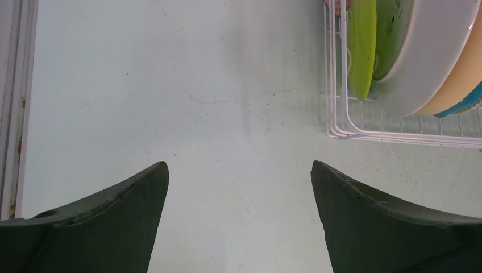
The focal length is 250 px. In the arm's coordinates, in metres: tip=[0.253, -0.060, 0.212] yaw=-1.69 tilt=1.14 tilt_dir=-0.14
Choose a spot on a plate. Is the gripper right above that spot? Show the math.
Plate: pixel (442, 18)
Where the gripper would land: (235, 186)
Offset right in the image ≈ 0.177 m
Offset up in the image ≈ 0.131 m
Image right, in the arm's axes = (cos(yaw), sin(yaw)) = (cos(-1.69), sin(-1.69)) = (-0.119, -0.993)
Image up, in the arm's axes = (-sin(yaw), cos(yaw)) = (0.993, -0.119)
Move = offset right × image right + offset up × image up = 0.177 × (-0.119, -0.993) + 0.131 × (0.993, -0.119) = (0.109, -0.191) m
Goal = tip + move = (0.253, -0.060) + (0.109, -0.191) = (0.362, -0.251) m
Distance to move = √(0.109² + (-0.191)²) = 0.220 m
Lined up (within 0.02 m)? 0.220 ≥ 0.02, so no
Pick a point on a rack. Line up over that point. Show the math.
Rack: pixel (456, 131)
Where the gripper would land: (235, 186)
Offset right in the image ≈ 0.348 m
Offset up in the image ≈ 0.085 m
Image right, in the arm's axes = (cos(yaw), sin(yaw)) = (cos(-1.69), sin(-1.69)) = (-0.119, -0.993)
Image up, in the arm's axes = (-sin(yaw), cos(yaw)) = (0.993, -0.119)
Move = offset right × image right + offset up × image up = 0.348 × (-0.119, -0.993) + 0.085 × (0.993, -0.119) = (0.043, -0.356) m
Goal = tip + move = (0.253, -0.060) + (0.043, -0.356) = (0.296, -0.416) m
Distance to move = √(0.043² + (-0.356)²) = 0.359 m
Lined up to begin with (within 0.02 m)? 0.359 ≥ 0.02, so no
